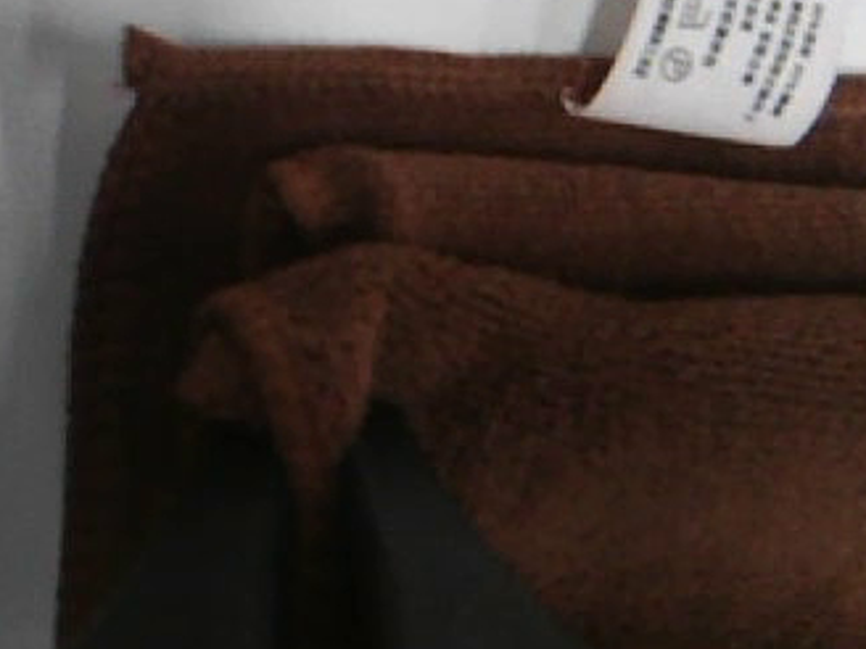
Follow the gripper's pointing line: does it get within 0.03m of the tag? Reply YES or NO. Answer: NO
How far should I advance the hand so its fingertips are level with the tag? Roughly is fine. Answer: 0.03m
What is the forward (approach-axis) distance from the jaw tips to the towel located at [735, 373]? Roughly is fine. Answer: 0.01m
Lining up with the towel — what's the left/right and up/down move for the gripper? Roughly is fine. Answer: 0.04m to the right; 0.01m up
